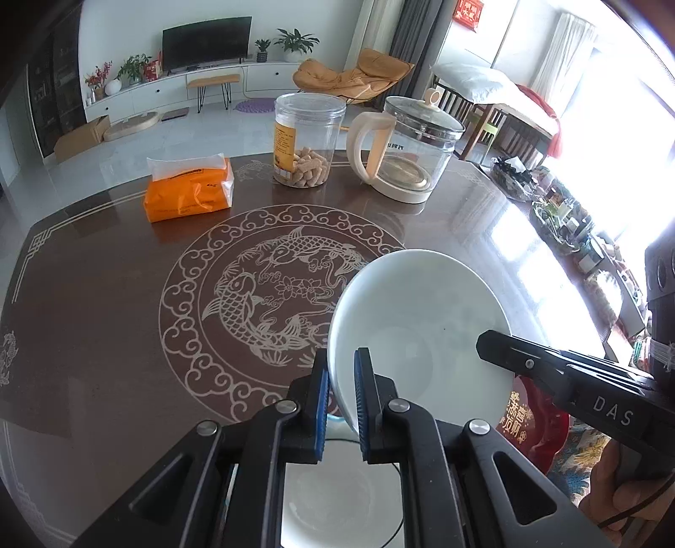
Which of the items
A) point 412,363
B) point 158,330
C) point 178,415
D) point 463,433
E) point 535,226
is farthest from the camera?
point 535,226

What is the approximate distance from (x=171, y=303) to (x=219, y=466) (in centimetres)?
28.3

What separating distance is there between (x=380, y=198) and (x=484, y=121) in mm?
1801

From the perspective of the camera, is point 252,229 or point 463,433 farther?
point 252,229

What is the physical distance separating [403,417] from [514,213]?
757 mm

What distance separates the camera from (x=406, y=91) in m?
1.911

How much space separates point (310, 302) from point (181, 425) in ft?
0.700

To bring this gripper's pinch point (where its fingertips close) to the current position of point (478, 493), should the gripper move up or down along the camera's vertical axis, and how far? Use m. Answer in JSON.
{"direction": "down", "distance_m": 0.018}

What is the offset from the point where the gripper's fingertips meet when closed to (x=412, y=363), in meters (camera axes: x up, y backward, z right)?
(-0.012, -0.027, 0.046)

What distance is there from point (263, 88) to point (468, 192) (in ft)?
8.055

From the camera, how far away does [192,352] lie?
253 millimetres

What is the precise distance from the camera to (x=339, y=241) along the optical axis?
1.268 ft

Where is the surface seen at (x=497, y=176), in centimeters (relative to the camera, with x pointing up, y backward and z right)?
(45.1, -82.4, 61.6)

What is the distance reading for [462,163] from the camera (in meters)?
0.695

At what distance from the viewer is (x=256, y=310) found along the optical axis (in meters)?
0.299

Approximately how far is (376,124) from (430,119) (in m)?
0.091

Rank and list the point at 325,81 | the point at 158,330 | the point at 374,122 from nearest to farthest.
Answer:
the point at 158,330, the point at 374,122, the point at 325,81

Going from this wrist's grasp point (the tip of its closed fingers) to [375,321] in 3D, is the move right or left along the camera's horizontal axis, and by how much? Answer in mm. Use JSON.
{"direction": "right", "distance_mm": 20}

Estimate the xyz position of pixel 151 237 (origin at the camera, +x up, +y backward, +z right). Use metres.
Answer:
(0.082, -0.321, -0.298)

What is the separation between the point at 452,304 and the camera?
158mm

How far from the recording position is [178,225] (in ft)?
1.128

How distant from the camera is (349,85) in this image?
1386 mm

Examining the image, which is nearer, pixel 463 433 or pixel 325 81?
pixel 463 433

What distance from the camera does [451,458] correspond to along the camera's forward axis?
6.3 cm

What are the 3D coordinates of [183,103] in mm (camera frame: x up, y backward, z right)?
(1792, -1659, -1519)

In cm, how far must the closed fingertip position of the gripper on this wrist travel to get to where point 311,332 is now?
17.3

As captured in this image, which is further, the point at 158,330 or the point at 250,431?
the point at 158,330
